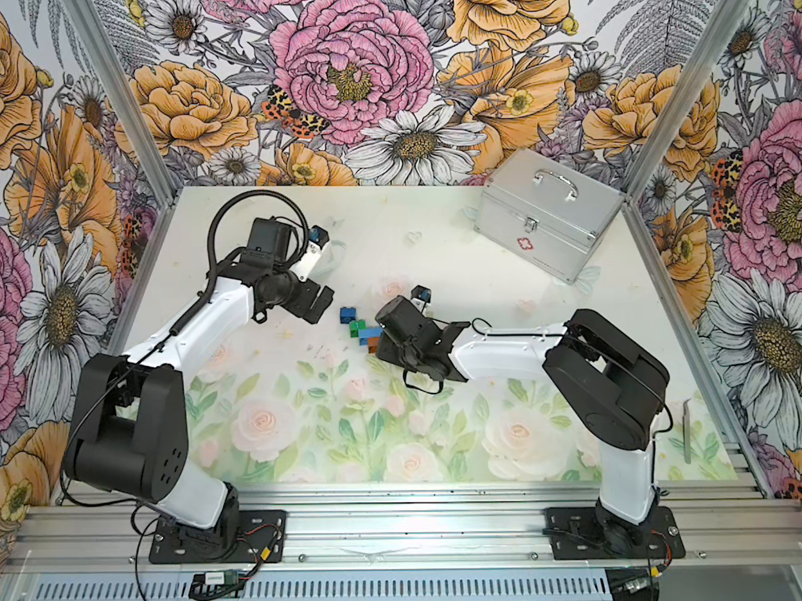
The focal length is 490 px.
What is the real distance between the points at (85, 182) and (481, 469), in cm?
89.9
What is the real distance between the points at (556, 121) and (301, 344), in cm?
75.2
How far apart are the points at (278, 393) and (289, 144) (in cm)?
57.6
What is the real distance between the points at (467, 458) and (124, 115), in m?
0.983
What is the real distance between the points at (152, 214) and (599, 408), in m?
1.102
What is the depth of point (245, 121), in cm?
111.4
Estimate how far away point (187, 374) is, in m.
0.496
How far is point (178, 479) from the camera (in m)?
0.492
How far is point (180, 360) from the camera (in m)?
0.486
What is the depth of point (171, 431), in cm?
45.9
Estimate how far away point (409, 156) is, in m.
1.201
